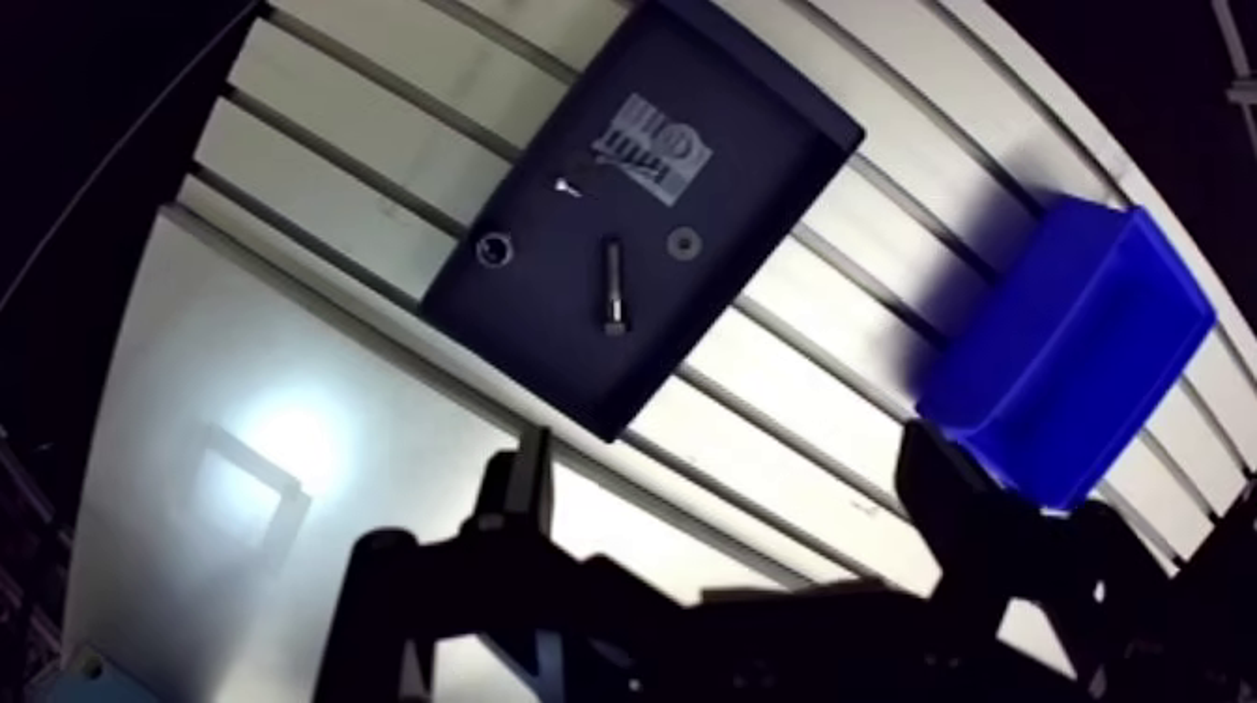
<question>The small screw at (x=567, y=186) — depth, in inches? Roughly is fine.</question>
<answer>Approximately 14 in.</answer>
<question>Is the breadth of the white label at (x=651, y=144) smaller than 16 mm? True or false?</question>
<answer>false</answer>
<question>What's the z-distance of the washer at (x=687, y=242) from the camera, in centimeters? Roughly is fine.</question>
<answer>Somewhere near 37 cm.</answer>
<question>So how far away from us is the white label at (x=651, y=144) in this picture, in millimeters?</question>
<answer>It's roughly 348 mm from the lens.</answer>
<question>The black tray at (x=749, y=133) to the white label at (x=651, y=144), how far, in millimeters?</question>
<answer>Roughly 50 mm.</answer>
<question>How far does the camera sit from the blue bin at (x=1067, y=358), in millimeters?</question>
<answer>About 389 mm from the camera.</answer>
